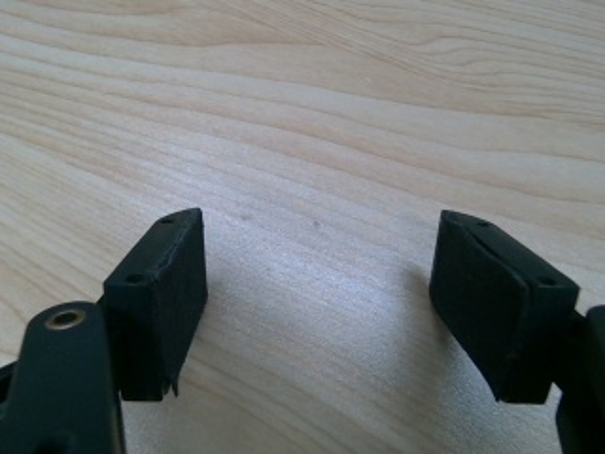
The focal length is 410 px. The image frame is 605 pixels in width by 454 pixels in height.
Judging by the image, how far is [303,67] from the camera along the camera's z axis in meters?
0.148

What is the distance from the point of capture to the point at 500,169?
12.8 centimetres

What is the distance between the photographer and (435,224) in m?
0.118

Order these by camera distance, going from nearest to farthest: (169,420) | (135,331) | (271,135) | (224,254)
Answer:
1. (135,331)
2. (169,420)
3. (224,254)
4. (271,135)

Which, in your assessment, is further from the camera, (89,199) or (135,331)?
(89,199)

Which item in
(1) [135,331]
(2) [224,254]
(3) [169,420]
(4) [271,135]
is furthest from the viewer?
(4) [271,135]

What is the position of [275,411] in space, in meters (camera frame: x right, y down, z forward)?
(-0.006, 0.042, 0.092)

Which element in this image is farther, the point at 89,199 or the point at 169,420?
the point at 89,199

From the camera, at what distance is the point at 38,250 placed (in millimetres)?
109

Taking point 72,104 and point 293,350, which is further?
point 72,104

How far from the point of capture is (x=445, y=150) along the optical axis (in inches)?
5.17

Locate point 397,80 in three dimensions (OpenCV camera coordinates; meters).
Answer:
(0.033, -0.052, 0.146)

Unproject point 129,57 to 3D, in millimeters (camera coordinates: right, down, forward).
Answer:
(-64, -62, 148)

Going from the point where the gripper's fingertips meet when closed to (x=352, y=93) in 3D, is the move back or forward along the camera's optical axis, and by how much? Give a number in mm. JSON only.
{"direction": "forward", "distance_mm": 29}

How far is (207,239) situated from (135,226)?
0.021m

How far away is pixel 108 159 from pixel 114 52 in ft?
0.169

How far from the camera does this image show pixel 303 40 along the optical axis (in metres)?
0.155

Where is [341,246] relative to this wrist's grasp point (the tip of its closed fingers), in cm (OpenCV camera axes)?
(0.6, -0.1, 0.0)

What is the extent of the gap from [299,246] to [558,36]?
0.447 feet

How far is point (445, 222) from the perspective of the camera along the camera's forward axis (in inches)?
3.46

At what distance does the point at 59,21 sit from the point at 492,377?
7.38 inches

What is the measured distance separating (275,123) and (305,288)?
0.189 ft

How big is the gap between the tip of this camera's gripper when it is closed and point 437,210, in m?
0.037

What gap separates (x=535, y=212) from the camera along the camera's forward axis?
121 mm

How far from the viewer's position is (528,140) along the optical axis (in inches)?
5.28

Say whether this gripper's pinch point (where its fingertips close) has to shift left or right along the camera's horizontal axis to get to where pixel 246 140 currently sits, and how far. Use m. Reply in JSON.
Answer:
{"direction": "left", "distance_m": 0.022}

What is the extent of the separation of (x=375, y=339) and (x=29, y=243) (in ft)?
0.316
